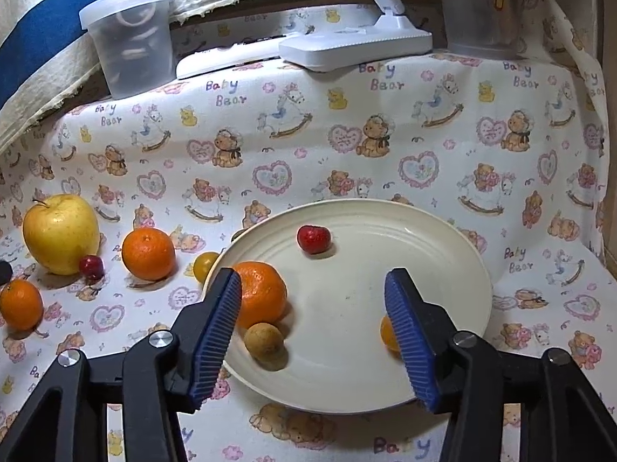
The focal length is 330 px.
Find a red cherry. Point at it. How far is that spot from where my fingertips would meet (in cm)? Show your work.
Where the fingertips would meet: at (316, 280), depth: about 12.9 cm
Red cherry: at (312, 238), depth: about 26.6 cm
Ahead = object depth - fingertip depth = 26.6 - 12.9 = 13.7 cm
Right of the fingertips: about -0.2 cm
Down from the fingertips: about 0.3 cm
Straight-line distance = sqrt(ahead^2 + right^2 + down^2) = sqrt(13.7^2 + (-0.2)^2 + 0.3^2) = 13.7 cm
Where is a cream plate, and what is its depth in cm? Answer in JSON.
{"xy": [339, 369], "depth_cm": 17.8}
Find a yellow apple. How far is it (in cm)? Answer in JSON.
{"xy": [60, 228], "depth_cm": 24.7}
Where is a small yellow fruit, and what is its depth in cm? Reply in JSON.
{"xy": [204, 262], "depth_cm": 25.0}
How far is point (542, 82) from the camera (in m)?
0.242
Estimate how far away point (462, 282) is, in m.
0.214
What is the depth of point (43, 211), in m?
0.251
